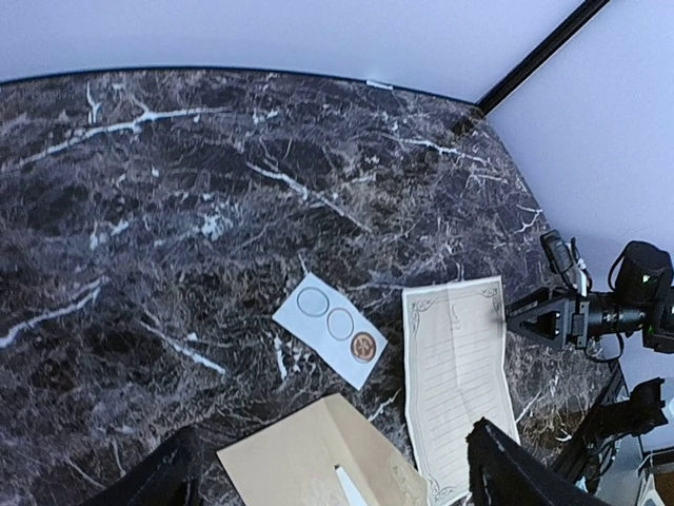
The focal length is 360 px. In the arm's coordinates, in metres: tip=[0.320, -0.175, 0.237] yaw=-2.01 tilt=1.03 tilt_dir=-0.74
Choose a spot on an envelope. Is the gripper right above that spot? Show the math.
Envelope: pixel (284, 466)
Going straight down, the gripper lands at: (215, 444)
Error right in the image ~ 0.061 m
Error up in the image ~ -0.015 m
Image right, in the arm's axes = (cos(yaw), sin(yaw)) = (cos(-2.01), sin(-2.01)) = (-0.425, -0.905)
Image up, in the arm's axes = (-sin(yaw), cos(yaw)) = (0.905, -0.425)
Move = error right * image right + error up * image up = 0.061 * (-0.425, -0.905) + (-0.015) * (0.905, -0.425) = (-0.040, -0.049) m
Goal = tip + move = (0.320, -0.175) + (-0.040, -0.049) = (0.280, -0.224) m
Distance to move = sqrt((-0.040)**2 + (-0.049)**2) = 0.063 m
Lined up (within 0.02 m)? 0.063 >= 0.02, so no
